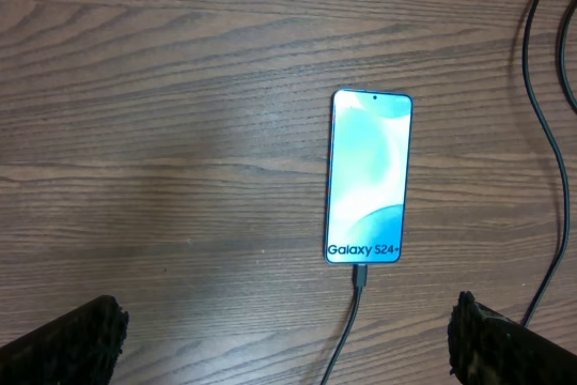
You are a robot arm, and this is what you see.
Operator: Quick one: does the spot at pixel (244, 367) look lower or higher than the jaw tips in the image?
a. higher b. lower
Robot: b.
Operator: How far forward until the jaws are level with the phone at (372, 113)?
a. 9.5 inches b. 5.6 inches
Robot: a.
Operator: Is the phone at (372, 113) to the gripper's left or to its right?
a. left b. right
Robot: b.
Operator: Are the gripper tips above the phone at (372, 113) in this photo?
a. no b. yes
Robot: a.
